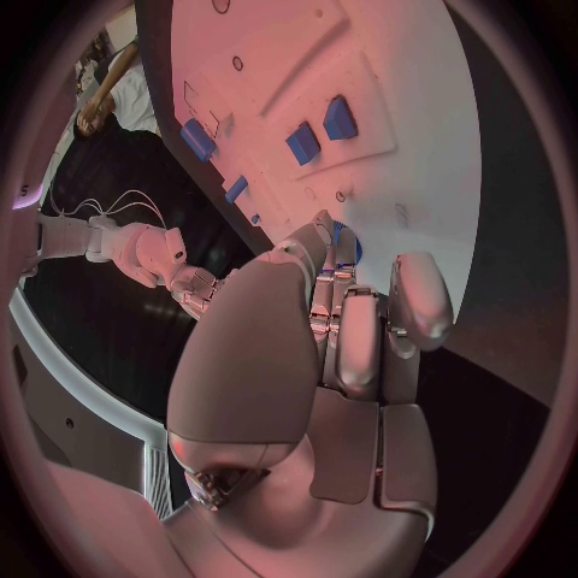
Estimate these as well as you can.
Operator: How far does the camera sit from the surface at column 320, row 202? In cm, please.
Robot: 17.6cm
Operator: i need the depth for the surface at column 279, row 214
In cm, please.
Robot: 25.3cm
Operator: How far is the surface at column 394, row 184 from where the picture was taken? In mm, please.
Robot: 99mm
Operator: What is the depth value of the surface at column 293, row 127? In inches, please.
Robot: 4.4in
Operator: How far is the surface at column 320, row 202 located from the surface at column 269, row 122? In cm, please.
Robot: 9.0cm
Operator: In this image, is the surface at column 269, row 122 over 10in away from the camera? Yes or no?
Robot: No
